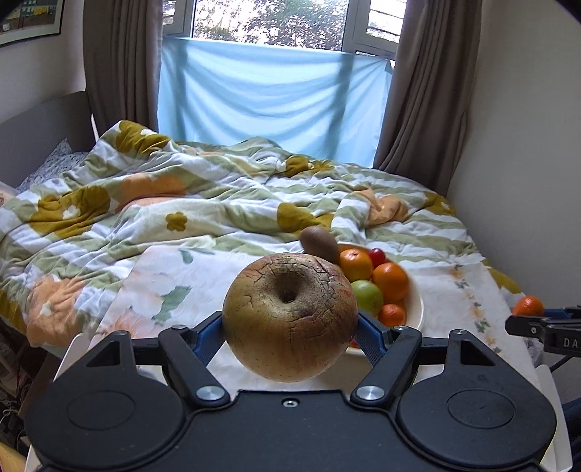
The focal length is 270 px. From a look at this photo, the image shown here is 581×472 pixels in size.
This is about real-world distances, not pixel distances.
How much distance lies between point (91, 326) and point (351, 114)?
5.003ft

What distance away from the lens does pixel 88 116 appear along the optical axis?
1093mm

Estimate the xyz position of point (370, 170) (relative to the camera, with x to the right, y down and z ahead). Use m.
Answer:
(0.402, -0.415, 1.274)

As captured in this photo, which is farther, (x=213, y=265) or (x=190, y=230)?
(x=190, y=230)

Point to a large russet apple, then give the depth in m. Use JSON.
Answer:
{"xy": [289, 316], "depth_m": 0.116}

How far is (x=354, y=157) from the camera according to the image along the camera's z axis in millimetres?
1529

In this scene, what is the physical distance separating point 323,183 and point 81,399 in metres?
1.077

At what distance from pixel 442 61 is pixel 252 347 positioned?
154.5 centimetres

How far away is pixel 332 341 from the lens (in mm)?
116

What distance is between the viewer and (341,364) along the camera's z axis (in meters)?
0.294

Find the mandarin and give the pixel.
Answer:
(528,306)

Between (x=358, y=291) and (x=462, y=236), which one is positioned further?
(x=462, y=236)

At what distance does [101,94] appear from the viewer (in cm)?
104.0

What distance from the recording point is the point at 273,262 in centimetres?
13.4

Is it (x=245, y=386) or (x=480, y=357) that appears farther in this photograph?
(x=245, y=386)

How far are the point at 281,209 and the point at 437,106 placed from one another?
42.42 inches

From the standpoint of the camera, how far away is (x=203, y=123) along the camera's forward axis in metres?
1.397

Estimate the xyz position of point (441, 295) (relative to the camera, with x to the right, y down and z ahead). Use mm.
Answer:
(253, 70, 403)

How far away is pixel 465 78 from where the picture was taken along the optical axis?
37.25 inches
